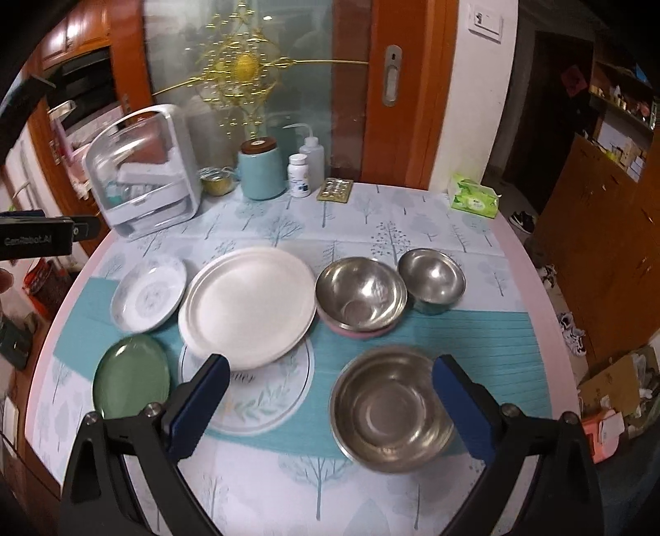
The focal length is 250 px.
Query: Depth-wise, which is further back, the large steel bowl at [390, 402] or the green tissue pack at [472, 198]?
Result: The green tissue pack is farther.
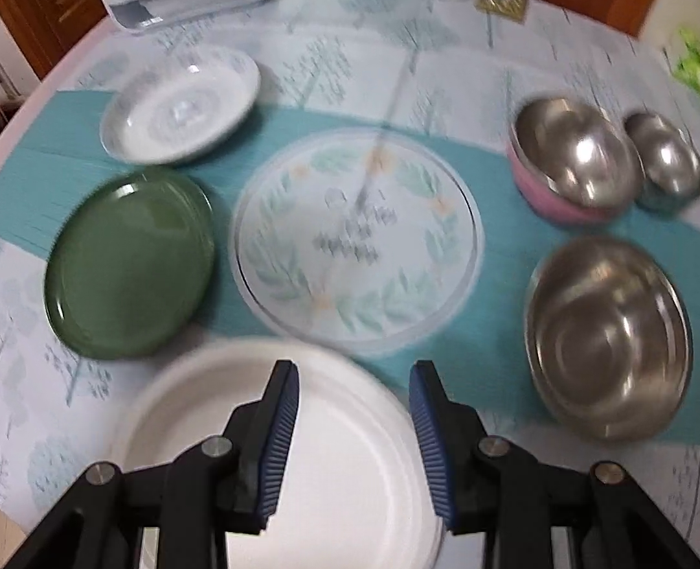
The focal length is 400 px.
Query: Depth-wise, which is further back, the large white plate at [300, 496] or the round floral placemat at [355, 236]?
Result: The round floral placemat is farther.
